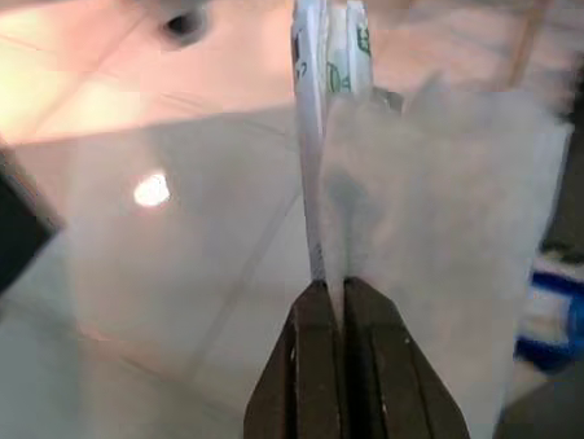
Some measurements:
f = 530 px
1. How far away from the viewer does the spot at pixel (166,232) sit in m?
around 0.894 meters
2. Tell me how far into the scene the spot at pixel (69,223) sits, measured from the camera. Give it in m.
around 0.907 meters
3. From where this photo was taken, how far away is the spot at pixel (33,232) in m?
around 0.844 meters
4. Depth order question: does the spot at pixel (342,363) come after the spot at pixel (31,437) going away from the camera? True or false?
false
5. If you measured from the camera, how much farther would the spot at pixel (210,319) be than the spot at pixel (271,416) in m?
around 0.742 meters
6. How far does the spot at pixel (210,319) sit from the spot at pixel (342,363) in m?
around 0.750 meters
